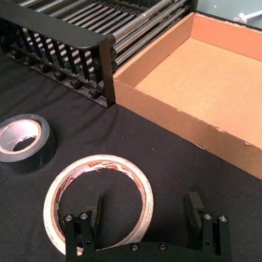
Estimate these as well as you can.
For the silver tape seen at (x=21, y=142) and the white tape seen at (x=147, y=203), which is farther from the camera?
silver tape

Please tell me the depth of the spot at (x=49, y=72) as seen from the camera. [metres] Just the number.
0.309

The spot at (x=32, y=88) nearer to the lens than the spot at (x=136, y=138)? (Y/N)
N.

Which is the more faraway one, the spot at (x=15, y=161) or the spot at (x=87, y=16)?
spot at (x=87, y=16)

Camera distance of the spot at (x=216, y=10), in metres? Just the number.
0.419

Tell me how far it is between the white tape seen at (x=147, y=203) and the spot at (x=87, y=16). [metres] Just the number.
0.362

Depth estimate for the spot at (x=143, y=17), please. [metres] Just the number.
0.250

